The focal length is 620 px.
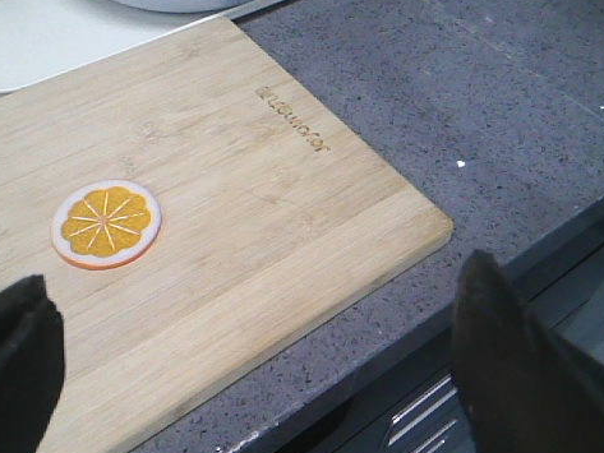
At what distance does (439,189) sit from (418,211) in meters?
0.031

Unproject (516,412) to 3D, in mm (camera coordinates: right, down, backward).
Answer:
(29, 26, -90)

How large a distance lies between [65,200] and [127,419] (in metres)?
0.130

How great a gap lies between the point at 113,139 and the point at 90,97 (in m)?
0.043

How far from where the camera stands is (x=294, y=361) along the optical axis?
309 mm

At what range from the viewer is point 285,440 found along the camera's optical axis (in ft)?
1.026

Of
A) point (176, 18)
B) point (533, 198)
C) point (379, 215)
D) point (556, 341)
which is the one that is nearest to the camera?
point (556, 341)

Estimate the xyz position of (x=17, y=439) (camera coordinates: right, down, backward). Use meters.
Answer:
(-0.040, 0.030, -0.090)

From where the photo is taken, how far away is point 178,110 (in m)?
0.396

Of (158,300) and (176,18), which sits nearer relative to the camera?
(158,300)

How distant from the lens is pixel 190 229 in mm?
341

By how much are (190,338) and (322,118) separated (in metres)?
0.168

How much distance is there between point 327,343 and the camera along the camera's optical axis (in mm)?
315

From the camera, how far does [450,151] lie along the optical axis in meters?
0.394

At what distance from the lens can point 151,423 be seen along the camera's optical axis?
10.94 inches

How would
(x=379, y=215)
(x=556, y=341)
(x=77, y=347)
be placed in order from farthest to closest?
(x=379, y=215) > (x=77, y=347) > (x=556, y=341)

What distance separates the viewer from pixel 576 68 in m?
0.444

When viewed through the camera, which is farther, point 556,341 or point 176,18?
point 176,18

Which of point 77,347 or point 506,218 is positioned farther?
point 506,218

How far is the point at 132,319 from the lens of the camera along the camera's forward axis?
306mm

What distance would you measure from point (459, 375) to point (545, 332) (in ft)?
0.078

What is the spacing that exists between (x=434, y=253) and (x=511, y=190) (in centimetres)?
6.7

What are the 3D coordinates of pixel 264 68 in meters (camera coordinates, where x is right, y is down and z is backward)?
(-0.025, -0.109, -0.424)
